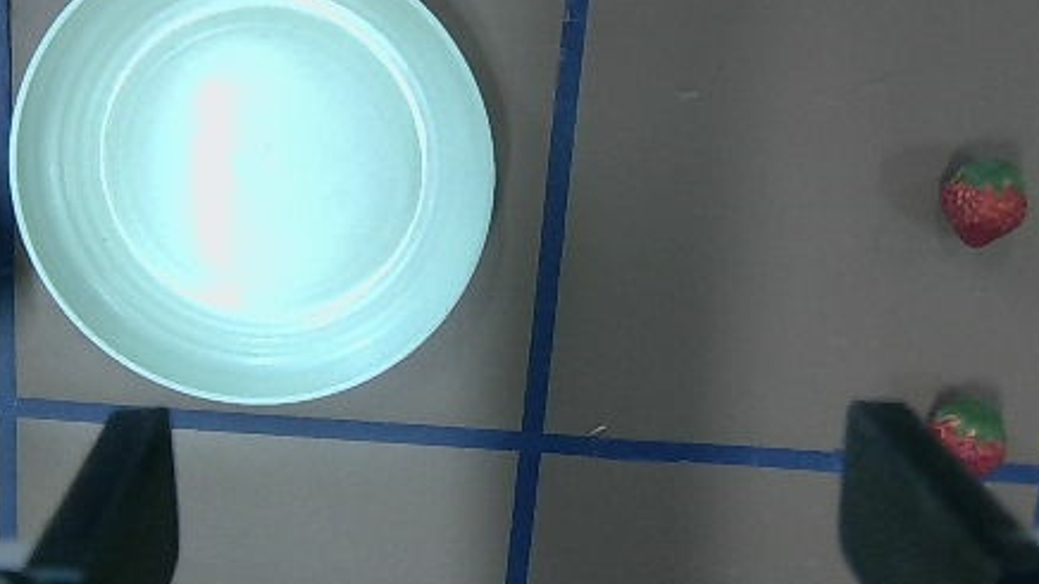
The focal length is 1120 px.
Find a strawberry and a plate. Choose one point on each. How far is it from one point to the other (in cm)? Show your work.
Strawberry: at (982, 191), depth ~ 45.0 cm
Plate: at (251, 137), depth ~ 46.7 cm
Offset across the image ~ 29.9 cm
Depth offset = 46.7 - 45.0 = 1.7 cm
Distance = sqrt(offset across the image**2 + depth offset**2) = sqrt(29.9**2 + 1.7**2) = 29.9 cm
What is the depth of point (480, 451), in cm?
50.6
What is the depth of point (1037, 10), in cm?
45.9
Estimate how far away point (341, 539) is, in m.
0.517
